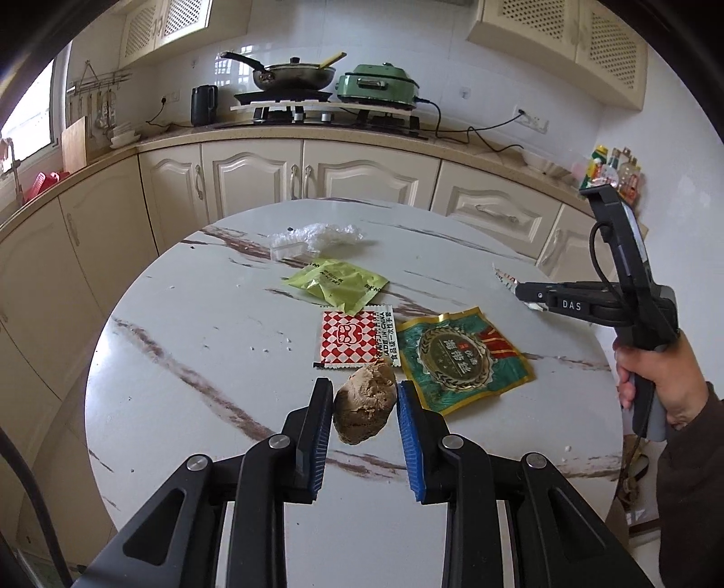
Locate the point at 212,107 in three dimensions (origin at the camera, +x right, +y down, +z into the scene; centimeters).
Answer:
(-78.9, -111.1, 106.0)

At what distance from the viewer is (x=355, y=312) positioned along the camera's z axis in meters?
0.276

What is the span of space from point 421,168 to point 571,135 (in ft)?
3.261

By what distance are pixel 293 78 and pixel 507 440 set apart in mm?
1148

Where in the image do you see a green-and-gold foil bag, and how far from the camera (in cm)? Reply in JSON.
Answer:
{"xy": [462, 358], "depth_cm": 25.2}

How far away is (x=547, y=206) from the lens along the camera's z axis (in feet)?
2.366

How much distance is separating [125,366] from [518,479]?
0.306 metres

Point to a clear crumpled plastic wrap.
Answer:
[317,238]

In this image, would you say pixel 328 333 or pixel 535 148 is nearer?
pixel 328 333

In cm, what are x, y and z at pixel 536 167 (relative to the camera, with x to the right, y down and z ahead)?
(73.1, -64.3, 93.6)

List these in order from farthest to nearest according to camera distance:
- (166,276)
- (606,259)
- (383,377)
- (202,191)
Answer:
(202,191) → (606,259) → (166,276) → (383,377)

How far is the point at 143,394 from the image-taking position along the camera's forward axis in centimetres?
19.2

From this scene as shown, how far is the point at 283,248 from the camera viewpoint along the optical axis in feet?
1.144

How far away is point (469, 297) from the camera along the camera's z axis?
1.118 feet

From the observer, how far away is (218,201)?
3.136ft

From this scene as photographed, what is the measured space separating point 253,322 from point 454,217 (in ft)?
2.482

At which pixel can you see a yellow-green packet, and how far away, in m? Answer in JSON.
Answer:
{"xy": [337, 285], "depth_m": 0.300}

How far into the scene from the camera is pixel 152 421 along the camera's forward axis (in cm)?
17.8

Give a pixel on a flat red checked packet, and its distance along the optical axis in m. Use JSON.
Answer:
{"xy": [355, 337], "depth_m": 0.255}

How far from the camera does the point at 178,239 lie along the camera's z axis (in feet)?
3.651

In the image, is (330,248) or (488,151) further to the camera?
(488,151)
